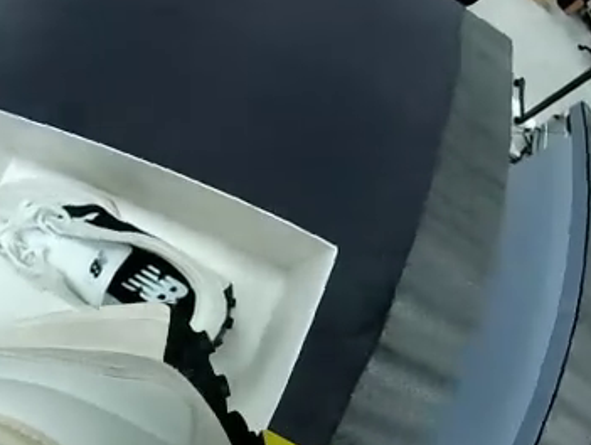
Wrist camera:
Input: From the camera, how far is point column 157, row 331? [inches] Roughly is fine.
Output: 4 in.
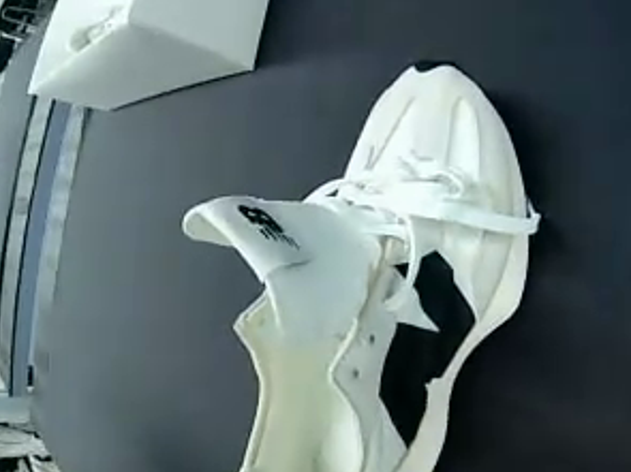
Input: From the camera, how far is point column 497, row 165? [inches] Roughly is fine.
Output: 9 in.
